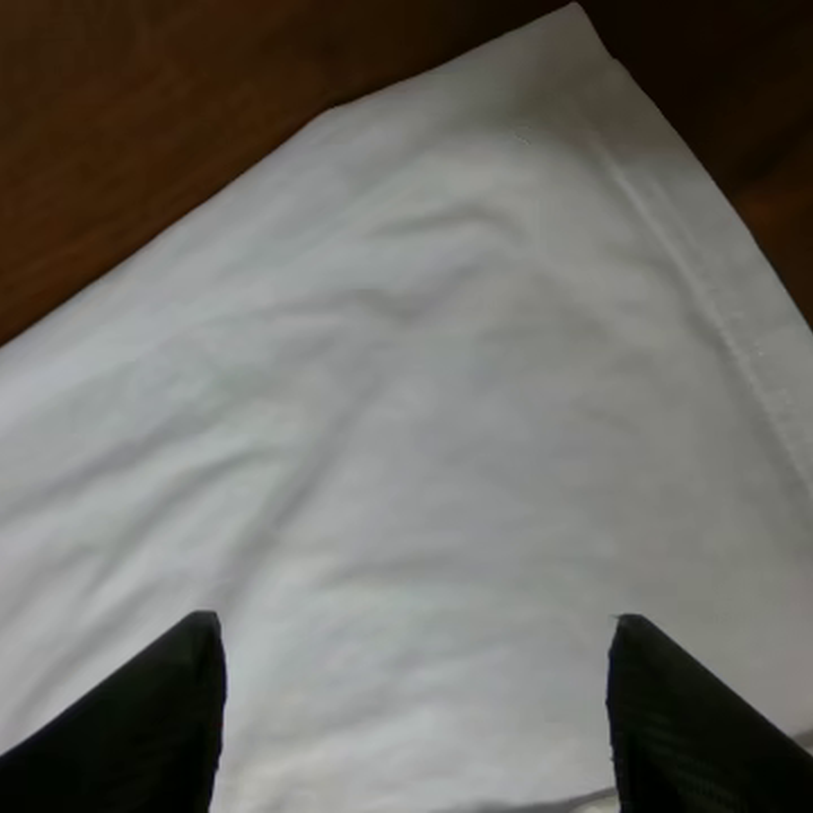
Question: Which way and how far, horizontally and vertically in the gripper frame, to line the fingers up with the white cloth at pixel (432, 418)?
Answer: The gripper should go 0.4 cm to the right and 2.5 cm down.

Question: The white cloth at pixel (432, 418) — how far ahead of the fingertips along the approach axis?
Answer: The white cloth at pixel (432, 418): 12.7 cm.

